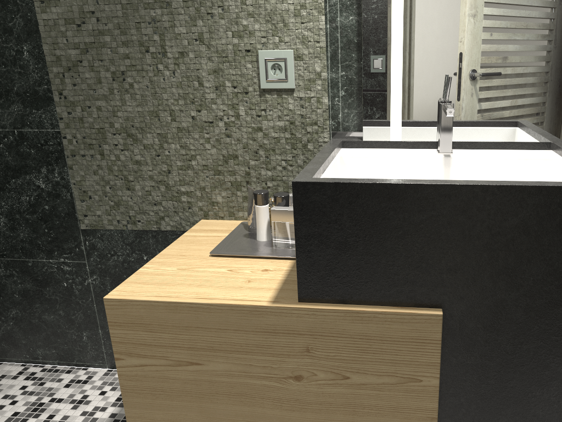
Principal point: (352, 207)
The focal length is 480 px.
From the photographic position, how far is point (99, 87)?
1.77 m

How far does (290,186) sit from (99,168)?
76 centimetres

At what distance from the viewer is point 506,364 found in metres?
1.23

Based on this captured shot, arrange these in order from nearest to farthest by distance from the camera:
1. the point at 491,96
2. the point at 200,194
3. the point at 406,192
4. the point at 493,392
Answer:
1. the point at 406,192
2. the point at 493,392
3. the point at 491,96
4. the point at 200,194

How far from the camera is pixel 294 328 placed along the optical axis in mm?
1239

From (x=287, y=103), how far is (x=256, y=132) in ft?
0.53

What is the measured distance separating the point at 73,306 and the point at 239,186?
0.97 m

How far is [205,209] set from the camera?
6.13 ft

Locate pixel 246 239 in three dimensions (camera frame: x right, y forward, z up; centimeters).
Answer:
(-37, 166, -11)

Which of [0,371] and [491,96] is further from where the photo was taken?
[0,371]

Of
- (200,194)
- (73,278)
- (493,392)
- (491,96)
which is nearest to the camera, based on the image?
(493,392)

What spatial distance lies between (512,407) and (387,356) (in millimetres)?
362

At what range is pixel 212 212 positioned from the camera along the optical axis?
187 centimetres

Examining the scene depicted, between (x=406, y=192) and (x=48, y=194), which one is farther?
(x=48, y=194)

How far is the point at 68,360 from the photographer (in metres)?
2.18

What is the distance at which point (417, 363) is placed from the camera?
123 cm

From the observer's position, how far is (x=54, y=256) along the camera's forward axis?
6.62 ft

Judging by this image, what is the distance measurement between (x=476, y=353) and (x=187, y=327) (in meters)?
0.76

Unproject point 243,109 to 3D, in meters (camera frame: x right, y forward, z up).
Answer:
(-0.39, 1.73, 0.35)

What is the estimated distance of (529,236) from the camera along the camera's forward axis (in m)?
1.12

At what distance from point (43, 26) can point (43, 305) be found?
45.9 inches

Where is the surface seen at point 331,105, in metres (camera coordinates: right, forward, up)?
(-0.07, 1.69, 0.36)

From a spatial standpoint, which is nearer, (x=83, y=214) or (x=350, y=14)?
(x=350, y=14)
